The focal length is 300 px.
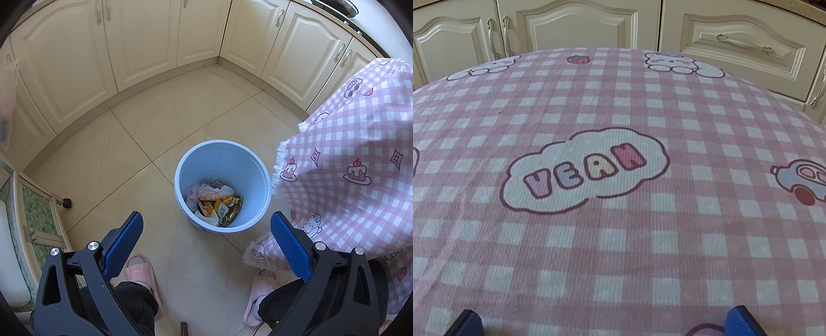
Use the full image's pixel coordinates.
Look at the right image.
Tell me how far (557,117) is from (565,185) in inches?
2.64

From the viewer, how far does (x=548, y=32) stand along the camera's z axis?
2.227ft

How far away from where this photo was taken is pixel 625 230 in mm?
135

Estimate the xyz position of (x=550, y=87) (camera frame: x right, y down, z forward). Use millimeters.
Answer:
(-55, -69, 236)

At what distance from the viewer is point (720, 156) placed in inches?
6.98

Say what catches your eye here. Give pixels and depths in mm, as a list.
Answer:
- pink gingham tablecloth (600, 243): 129 mm

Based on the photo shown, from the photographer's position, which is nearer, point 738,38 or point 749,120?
point 749,120

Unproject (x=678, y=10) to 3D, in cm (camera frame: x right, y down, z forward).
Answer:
(13.3, -36.2, 59.5)

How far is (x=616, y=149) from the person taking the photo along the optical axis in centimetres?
17.7

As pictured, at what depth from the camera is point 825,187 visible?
164 mm

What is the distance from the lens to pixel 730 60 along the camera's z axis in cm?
64.8

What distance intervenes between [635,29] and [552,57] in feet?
1.42

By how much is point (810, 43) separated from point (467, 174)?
2.437 ft

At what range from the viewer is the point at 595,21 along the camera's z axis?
2.115 ft

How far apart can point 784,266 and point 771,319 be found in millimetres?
30

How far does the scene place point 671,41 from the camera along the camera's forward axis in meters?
0.65

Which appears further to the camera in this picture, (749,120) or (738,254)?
(749,120)

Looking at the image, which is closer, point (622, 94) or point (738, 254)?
point (738, 254)
